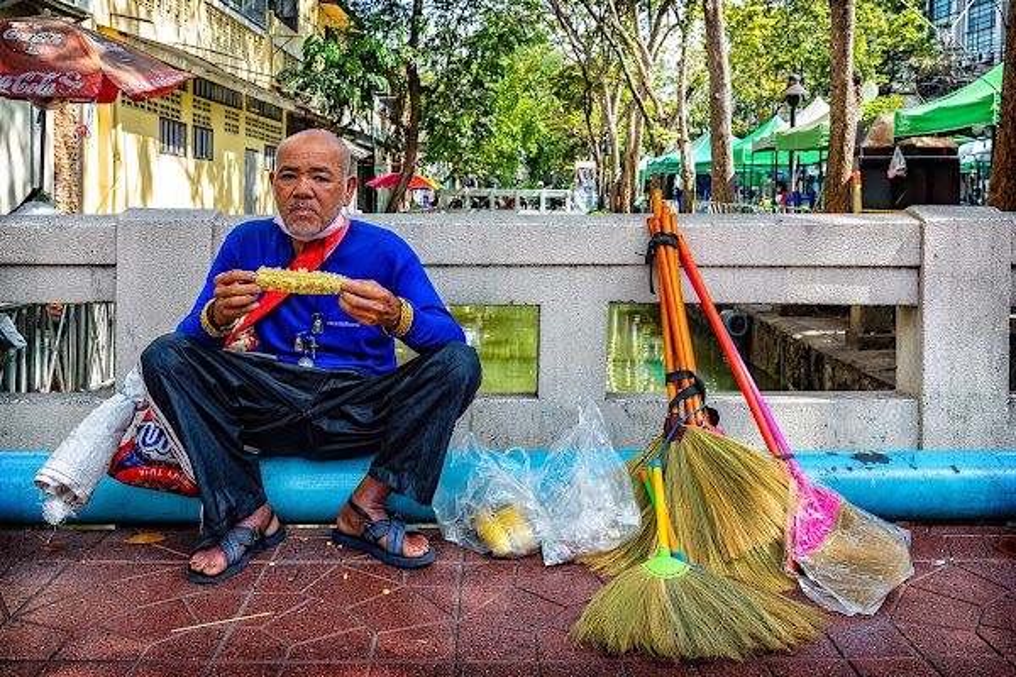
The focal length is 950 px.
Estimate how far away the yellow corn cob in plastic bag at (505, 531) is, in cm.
302.7
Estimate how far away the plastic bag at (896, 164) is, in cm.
927.3
